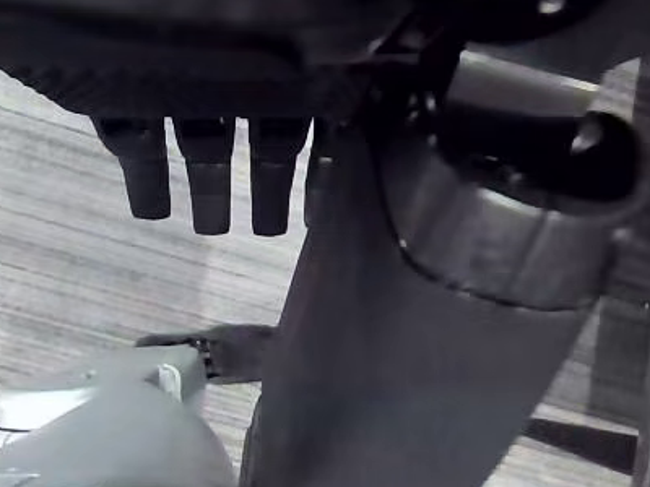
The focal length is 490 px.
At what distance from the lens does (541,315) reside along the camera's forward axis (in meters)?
0.066

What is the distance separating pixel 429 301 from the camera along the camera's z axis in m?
0.066

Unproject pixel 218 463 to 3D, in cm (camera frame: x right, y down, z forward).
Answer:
(-4.4, 9.0, 19.2)

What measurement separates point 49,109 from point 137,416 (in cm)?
51.7

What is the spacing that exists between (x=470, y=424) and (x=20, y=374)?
611mm

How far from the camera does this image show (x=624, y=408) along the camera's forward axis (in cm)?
67.3

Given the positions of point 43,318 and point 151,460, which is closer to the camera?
point 151,460

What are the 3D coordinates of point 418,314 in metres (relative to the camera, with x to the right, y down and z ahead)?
(0.012, 0.010, 0.067)

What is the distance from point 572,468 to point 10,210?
2.545 feet

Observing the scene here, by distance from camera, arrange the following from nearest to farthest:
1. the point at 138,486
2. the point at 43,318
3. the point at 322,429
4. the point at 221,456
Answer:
the point at 322,429
the point at 138,486
the point at 221,456
the point at 43,318

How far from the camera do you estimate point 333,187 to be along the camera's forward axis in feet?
0.239

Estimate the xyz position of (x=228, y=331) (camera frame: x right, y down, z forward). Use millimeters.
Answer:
(-121, 110, 588)

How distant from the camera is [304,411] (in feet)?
0.271

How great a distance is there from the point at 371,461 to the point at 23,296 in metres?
0.597

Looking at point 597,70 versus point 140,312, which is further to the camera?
point 140,312

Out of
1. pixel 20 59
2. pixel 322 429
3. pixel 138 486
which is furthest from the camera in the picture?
pixel 138 486

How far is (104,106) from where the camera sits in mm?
76

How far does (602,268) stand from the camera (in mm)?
63

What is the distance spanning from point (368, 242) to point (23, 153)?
64.5 centimetres

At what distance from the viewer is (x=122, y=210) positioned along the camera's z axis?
0.591 metres

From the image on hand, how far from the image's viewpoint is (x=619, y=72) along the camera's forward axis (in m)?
0.752

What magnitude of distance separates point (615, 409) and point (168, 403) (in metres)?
0.639

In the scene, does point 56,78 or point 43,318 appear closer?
point 56,78
